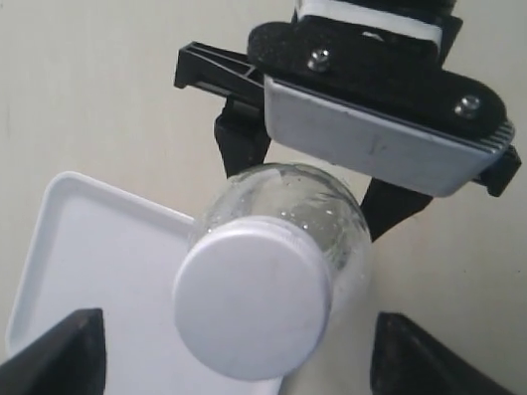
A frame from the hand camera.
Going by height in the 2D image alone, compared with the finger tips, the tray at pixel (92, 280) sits higher.
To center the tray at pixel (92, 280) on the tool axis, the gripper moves 128 mm to the left and 129 mm down.
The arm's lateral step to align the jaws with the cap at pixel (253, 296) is 2 mm to the right.
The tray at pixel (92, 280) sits 425 mm from the camera.
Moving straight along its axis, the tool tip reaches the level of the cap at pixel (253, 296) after 5 mm.
